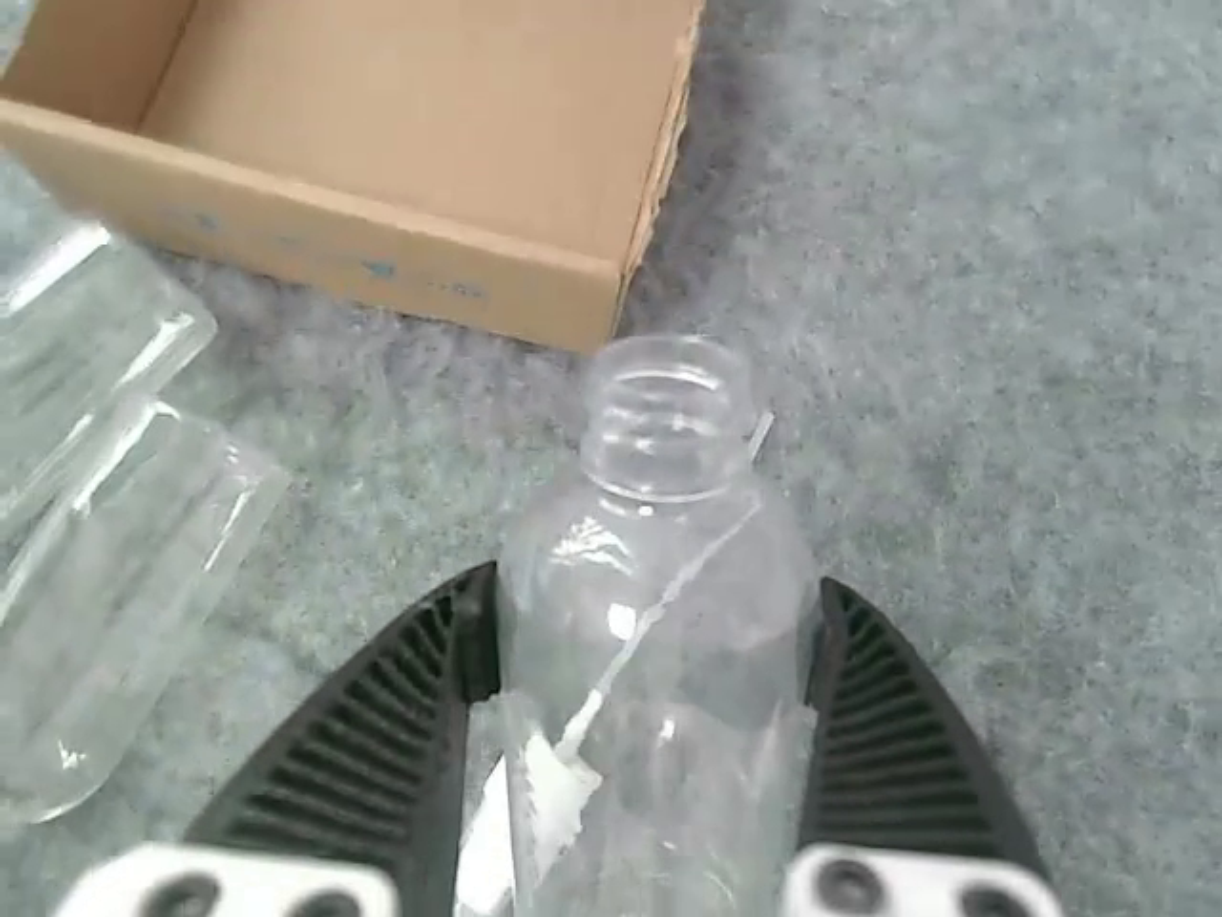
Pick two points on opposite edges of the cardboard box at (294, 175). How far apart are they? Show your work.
Real size ≈ 16.0 cm
Edge pixels: (39, 175), (669, 175)
Size in pixels = 669 - 39 = 630 px
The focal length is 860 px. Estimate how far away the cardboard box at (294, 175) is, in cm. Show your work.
Depth = focal length * real size / size in pixels = 860 * 16.0 / 630 = 21.8 cm
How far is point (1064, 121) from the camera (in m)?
0.286
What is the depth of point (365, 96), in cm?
27.0
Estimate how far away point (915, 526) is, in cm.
24.6
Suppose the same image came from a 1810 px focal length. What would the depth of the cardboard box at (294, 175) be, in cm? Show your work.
Depth = focal length * real size / size in pixels = 1810 * 16.0 / 630 = 46.0 cm
